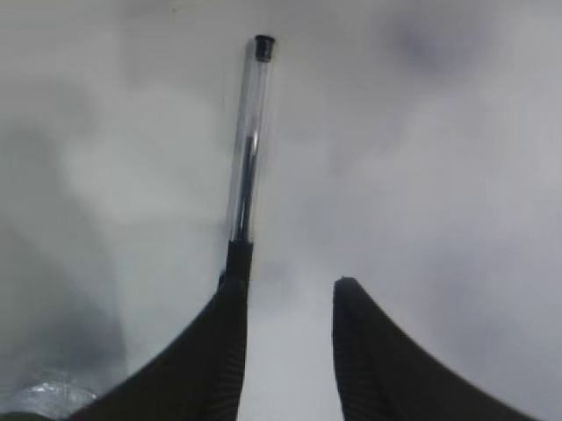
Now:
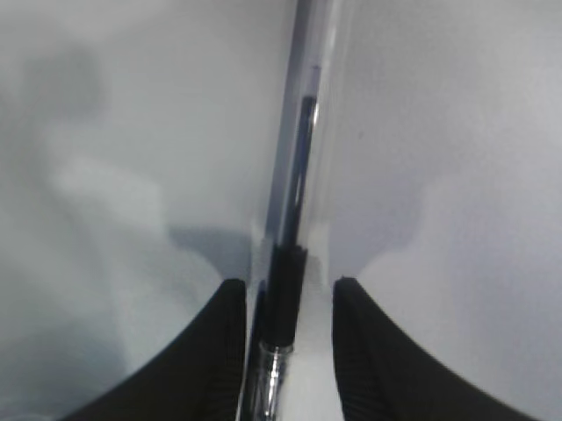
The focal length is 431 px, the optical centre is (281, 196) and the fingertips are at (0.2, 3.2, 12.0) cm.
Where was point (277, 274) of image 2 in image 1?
[230, 257]
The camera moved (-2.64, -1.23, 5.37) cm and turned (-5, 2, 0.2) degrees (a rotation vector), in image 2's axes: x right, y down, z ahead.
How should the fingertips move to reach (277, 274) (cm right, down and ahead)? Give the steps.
Match in image 1: (230, 257)
Lens distortion: small
With the camera's turn undone = (230, 257) rotated by (5, -2, -0.2) degrees = (215, 219)
Disparity in x = 215 - 277 = -62 px
Pixels from centre = 215 - 281 = -66 px
Depth = (focal length * move right - pixels from centre * move ahead) / disparity = (431 * (-2.64) - (-66) * 5.37) / (-62) = (-1137.84 - (-354.42)) / (-62) = -783.42 / (-62) = 12.6 cm
Right of the camera = (x - centre x) * depth / focal length = (277 - 281) * 12.6 / 431 = -0.1 cm
Down from the camera = (y - centre y) * depth / focal length = (274 - 196) * 12.6 / 431 = 2.3 cm
From the fingertips = (right, down, depth) - fingertips = (-0.1, 2.3, 12.6) - (0.2, 3.2, 12.0) = (-0.3, -0.9, 0.6) cm
Between the fingers? maybe
